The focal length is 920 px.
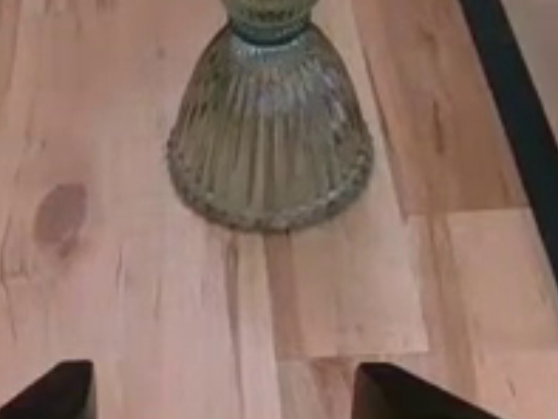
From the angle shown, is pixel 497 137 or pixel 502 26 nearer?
pixel 497 137

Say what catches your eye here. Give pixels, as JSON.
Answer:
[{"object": "smoky glass holder", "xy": [267, 63]}]

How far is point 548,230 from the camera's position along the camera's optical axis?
30.0 cm

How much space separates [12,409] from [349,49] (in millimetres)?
282

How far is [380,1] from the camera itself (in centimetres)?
37.2

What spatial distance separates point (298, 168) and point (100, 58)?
106mm

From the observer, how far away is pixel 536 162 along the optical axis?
317mm

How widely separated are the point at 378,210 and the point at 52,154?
4.49 inches

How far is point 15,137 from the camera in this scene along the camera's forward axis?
12.75 inches

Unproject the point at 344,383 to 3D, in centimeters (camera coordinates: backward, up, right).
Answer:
(-26.4, -4.9, 1.8)

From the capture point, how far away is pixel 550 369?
0.269 m

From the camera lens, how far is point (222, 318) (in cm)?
27.7

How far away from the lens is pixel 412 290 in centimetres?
28.5

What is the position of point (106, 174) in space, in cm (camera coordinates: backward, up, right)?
(-31.3, 1.2, -6.0)

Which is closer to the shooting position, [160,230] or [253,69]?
[253,69]

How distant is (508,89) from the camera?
33.9 cm
